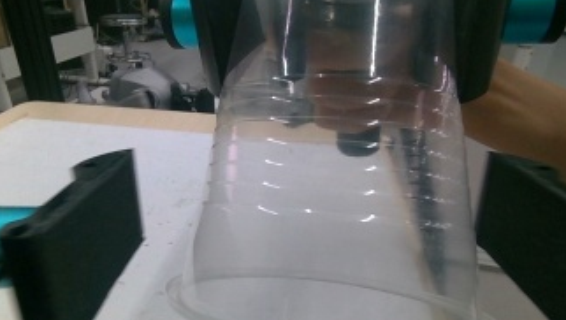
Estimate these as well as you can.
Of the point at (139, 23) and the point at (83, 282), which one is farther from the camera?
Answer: the point at (139, 23)
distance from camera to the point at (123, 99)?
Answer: 78.1 in
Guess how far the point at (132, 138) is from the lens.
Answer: 19.6 in
